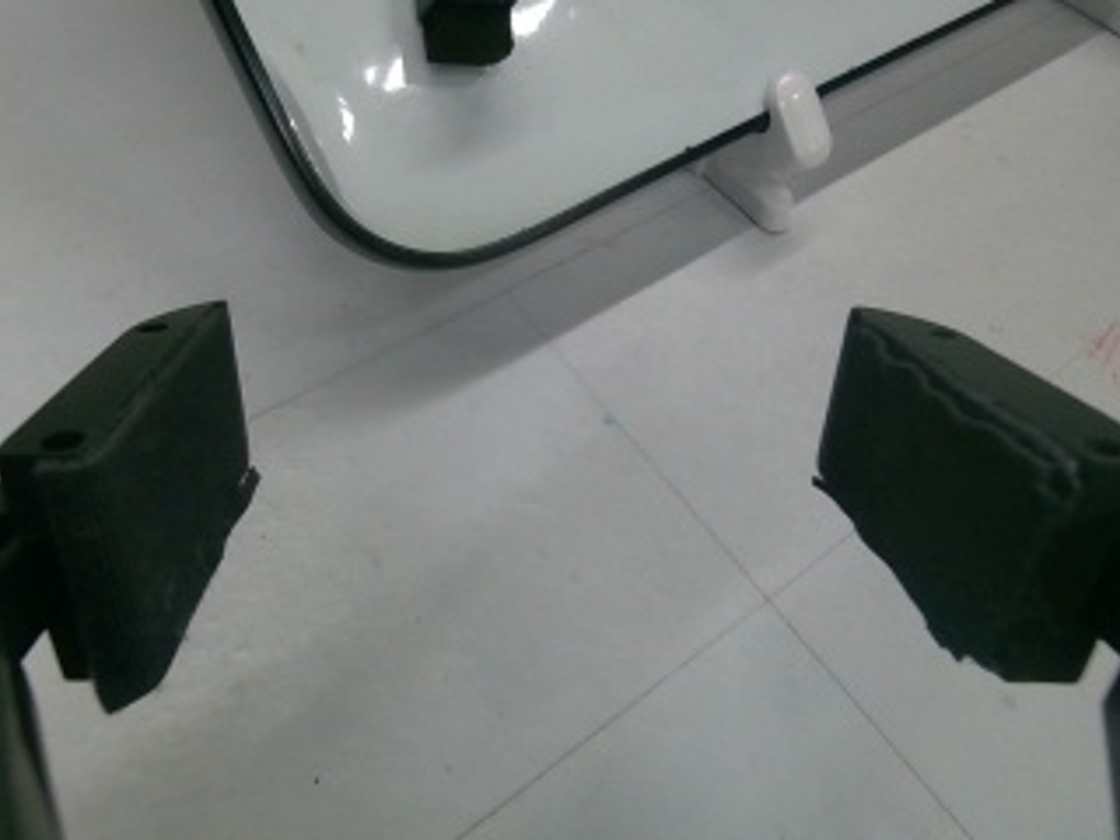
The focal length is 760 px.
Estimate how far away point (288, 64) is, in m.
0.133
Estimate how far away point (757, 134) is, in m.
0.185
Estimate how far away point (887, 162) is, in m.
0.219
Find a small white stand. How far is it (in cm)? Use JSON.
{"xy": [750, 169], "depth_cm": 19.4}
